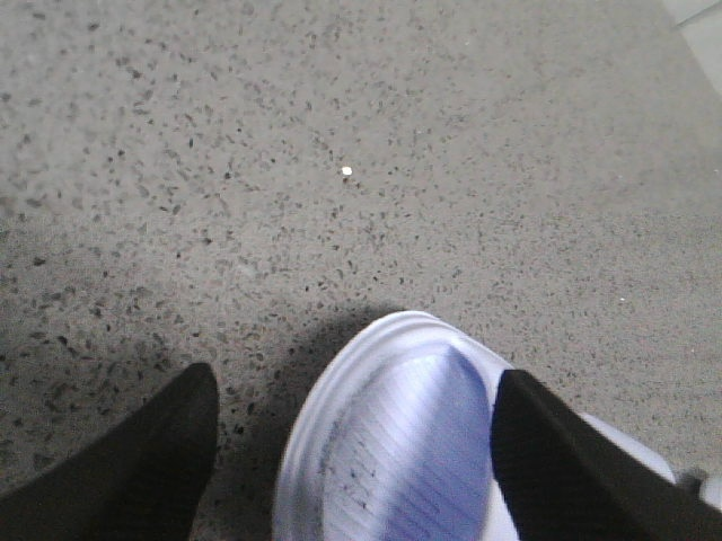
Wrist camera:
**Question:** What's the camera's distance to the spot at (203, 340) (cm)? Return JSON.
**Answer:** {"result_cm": 14.9}

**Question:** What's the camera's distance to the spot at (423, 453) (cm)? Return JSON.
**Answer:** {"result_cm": 16.3}

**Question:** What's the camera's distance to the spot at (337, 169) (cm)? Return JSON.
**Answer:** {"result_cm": 19.4}

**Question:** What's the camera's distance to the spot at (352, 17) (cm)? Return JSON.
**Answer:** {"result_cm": 21.6}

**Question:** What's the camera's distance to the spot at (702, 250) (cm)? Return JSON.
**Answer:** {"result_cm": 41.2}

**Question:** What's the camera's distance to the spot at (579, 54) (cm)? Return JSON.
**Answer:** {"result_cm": 34.4}

